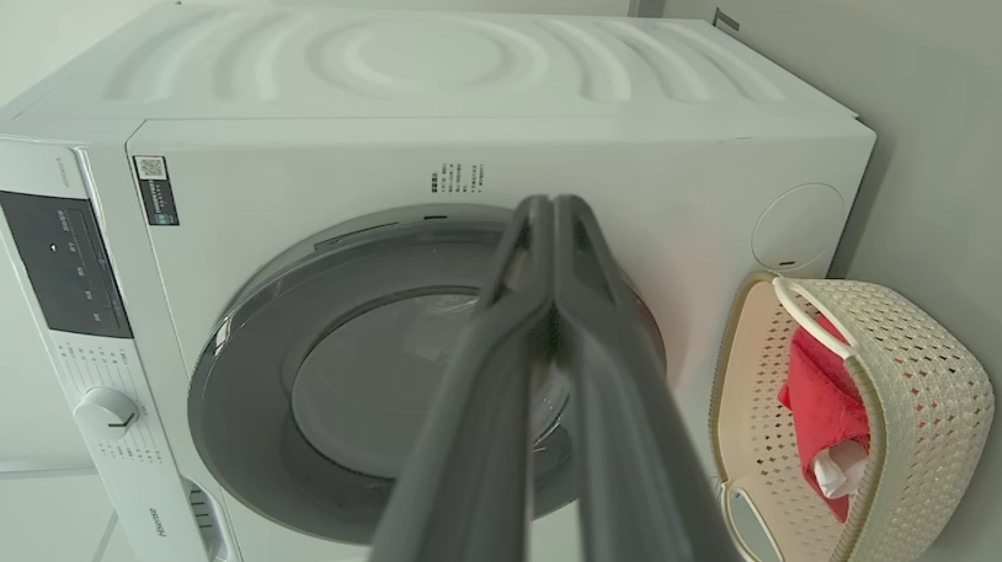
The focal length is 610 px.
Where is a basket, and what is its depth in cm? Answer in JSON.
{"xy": [758, 456], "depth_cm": 62.7}
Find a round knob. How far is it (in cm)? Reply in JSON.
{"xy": [107, 410], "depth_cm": 52.4}
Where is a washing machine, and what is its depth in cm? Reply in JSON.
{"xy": [261, 174], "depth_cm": 45.9}
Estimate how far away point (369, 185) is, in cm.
48.6
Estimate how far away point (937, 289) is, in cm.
52.9
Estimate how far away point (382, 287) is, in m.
0.509
